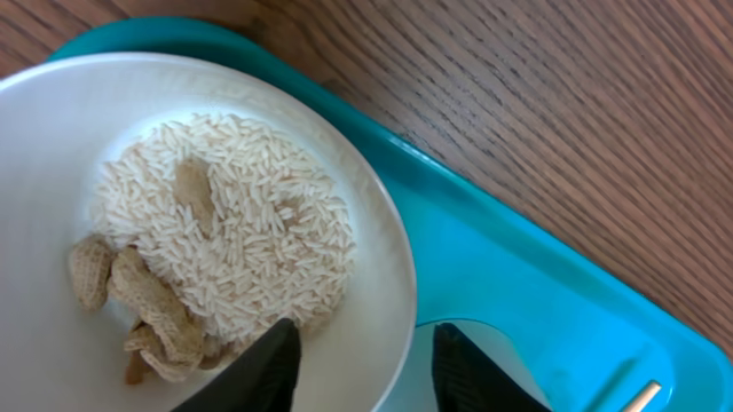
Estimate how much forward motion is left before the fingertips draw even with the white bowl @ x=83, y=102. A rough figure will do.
Approximately 3 centimetres
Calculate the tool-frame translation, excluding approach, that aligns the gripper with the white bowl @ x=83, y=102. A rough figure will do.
7 centimetres left; 5 centimetres up
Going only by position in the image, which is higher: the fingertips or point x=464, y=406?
The fingertips
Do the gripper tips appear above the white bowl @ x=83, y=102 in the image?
No
